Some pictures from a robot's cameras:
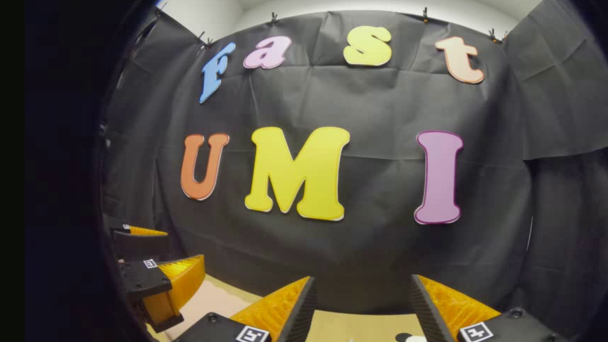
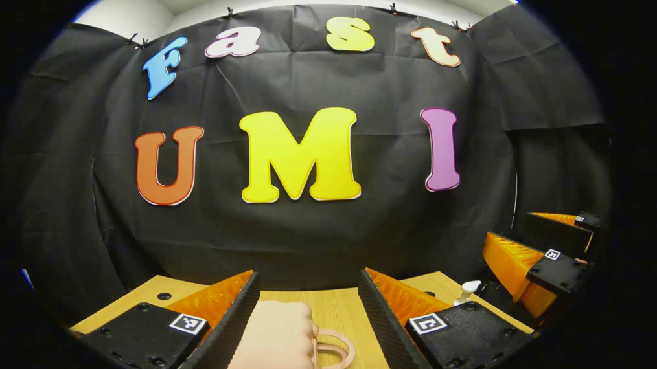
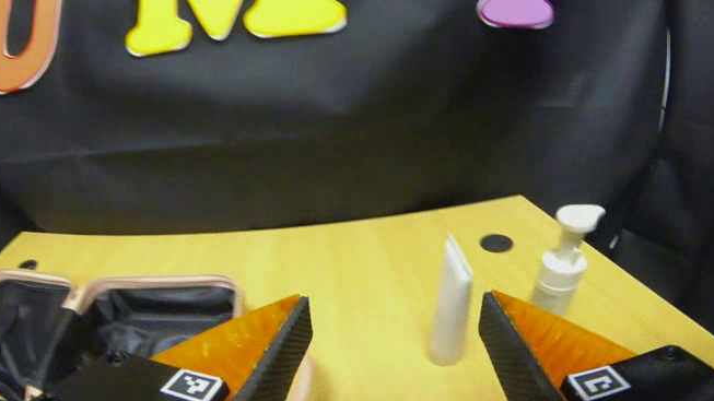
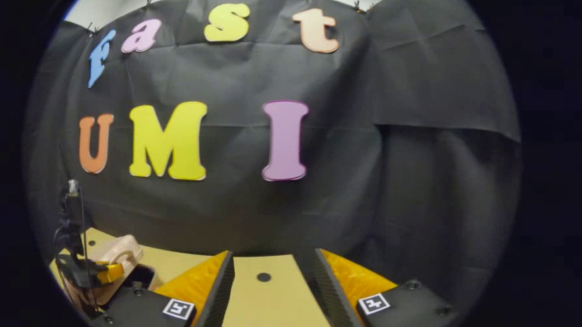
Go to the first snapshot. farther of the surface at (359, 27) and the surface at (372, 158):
The surface at (359, 27)
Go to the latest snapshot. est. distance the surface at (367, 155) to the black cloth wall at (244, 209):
57.4 centimeters
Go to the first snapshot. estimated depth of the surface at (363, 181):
70.7 centimeters
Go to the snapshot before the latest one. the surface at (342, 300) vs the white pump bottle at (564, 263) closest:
The white pump bottle at (564, 263)
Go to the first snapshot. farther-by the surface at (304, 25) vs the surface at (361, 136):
16.6 centimeters
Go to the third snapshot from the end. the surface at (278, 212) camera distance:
52.9 centimeters
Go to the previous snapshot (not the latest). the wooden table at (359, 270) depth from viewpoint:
47.0 centimeters
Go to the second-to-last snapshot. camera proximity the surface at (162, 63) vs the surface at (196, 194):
The surface at (162, 63)
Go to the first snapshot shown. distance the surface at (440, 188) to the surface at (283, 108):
63.2 centimeters
